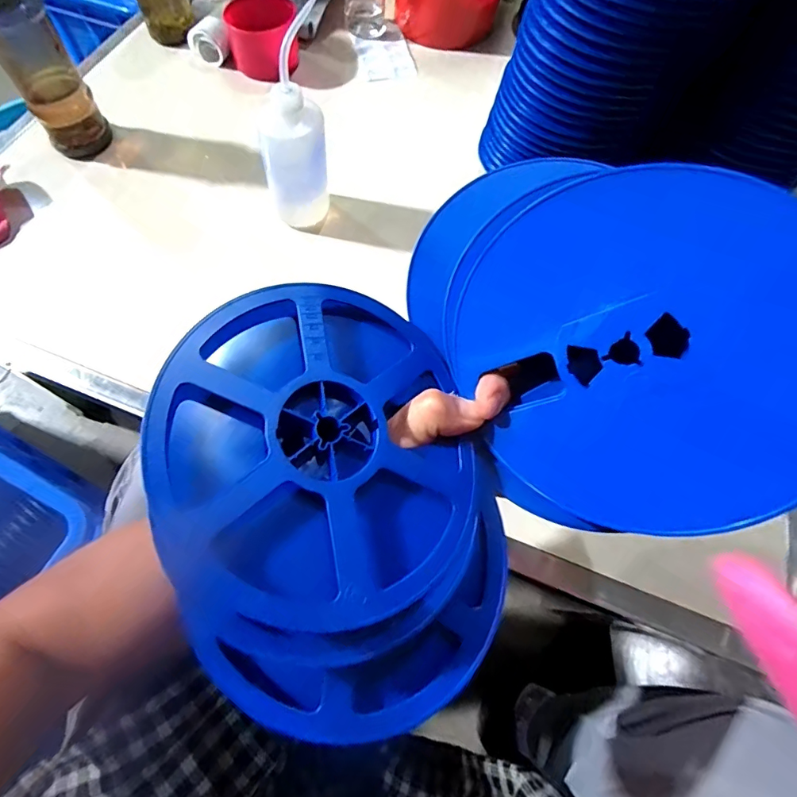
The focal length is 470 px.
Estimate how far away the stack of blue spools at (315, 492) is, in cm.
24.1
